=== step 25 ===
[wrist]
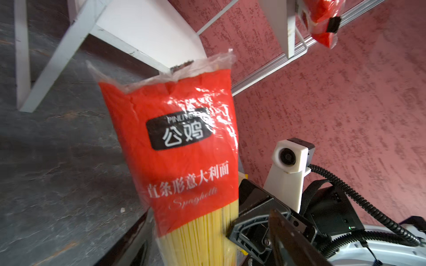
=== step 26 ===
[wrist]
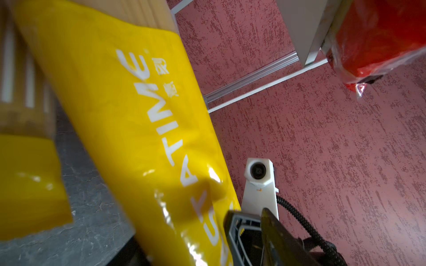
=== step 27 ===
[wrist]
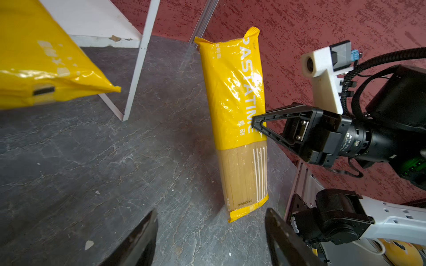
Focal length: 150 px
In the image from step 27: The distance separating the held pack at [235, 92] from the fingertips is six inches.
